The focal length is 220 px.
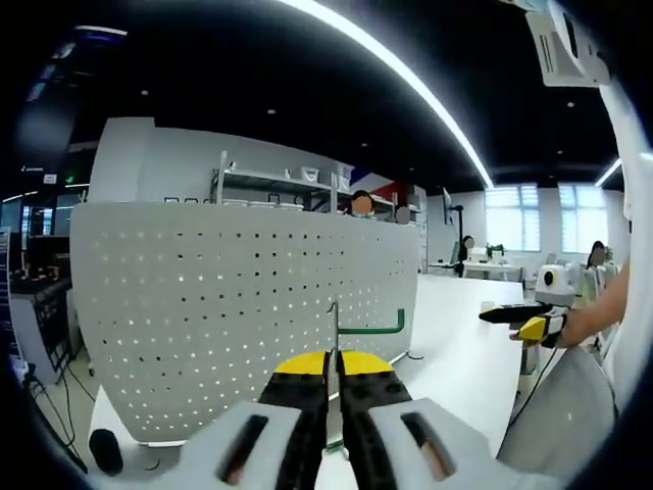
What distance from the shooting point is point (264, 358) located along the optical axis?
0.28m

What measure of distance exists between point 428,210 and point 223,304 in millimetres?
6094

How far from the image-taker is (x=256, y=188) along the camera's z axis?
2.70m

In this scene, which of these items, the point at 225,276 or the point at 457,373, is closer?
the point at 225,276

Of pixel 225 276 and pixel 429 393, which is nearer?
pixel 225 276

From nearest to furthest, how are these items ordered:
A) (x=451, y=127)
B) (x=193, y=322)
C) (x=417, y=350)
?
(x=193, y=322) < (x=417, y=350) < (x=451, y=127)

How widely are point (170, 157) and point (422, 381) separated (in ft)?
10.07

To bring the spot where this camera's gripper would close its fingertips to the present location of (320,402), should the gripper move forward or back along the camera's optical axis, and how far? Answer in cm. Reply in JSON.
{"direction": "back", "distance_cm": 6.3}

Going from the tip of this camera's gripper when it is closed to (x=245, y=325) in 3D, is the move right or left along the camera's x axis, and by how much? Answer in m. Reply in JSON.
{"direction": "left", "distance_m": 0.112}

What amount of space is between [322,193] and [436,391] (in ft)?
9.92

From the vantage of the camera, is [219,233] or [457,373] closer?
[219,233]

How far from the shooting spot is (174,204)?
0.20 metres

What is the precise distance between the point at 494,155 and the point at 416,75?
10.286ft

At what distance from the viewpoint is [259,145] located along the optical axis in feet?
9.06

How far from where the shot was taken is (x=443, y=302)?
1044mm

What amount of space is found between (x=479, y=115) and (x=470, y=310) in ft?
9.68

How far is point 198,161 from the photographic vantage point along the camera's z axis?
7.324 feet

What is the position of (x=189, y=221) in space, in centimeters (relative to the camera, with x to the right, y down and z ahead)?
(-16.7, -3.3, 21.7)

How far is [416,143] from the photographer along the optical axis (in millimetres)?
3167

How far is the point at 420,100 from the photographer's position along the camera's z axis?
81.04 inches

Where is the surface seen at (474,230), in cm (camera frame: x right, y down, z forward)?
(393.0, -51.0, 485.4)

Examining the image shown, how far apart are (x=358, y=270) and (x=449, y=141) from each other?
377.7 cm

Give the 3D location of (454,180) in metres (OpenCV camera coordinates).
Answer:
(3.223, -1.773, 4.682)

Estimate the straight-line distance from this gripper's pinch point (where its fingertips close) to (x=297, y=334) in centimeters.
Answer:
21.9

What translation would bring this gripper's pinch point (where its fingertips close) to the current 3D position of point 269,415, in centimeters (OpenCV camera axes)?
(-1.6, 0.1, -7.5)

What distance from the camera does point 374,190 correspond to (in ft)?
14.37

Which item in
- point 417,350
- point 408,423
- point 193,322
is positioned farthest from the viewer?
point 417,350
